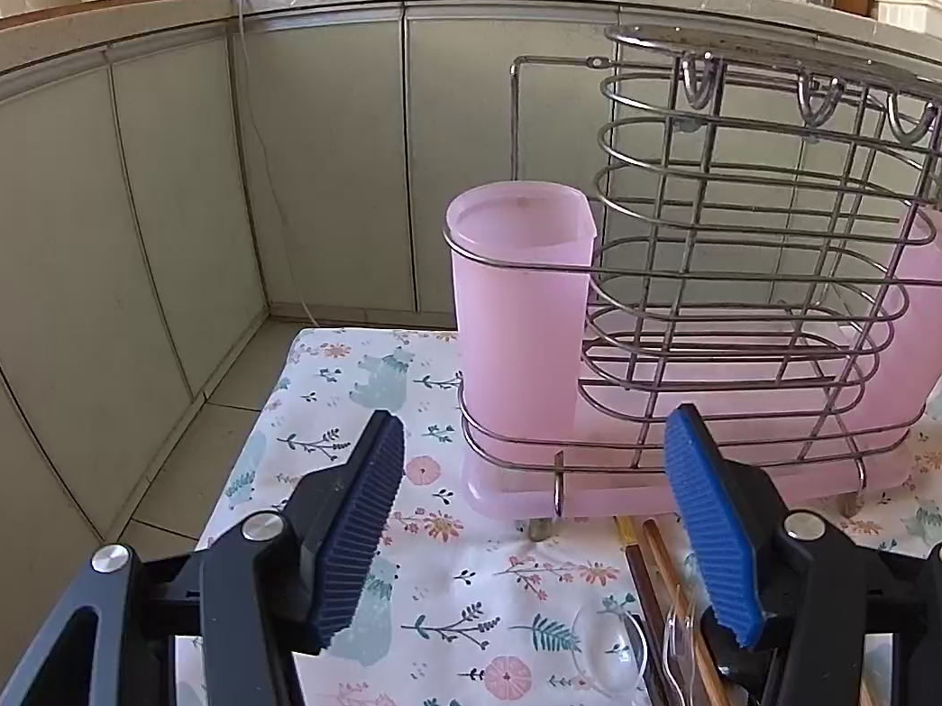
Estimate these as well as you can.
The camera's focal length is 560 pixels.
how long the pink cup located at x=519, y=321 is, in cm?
Around 11.9 centimetres.
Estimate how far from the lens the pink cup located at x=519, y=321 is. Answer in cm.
Around 22.3 centimetres.
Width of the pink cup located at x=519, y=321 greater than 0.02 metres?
Yes.
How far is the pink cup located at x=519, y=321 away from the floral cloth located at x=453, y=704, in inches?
Around 6.8 inches.
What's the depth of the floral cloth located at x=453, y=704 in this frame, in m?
Around 0.183 metres.
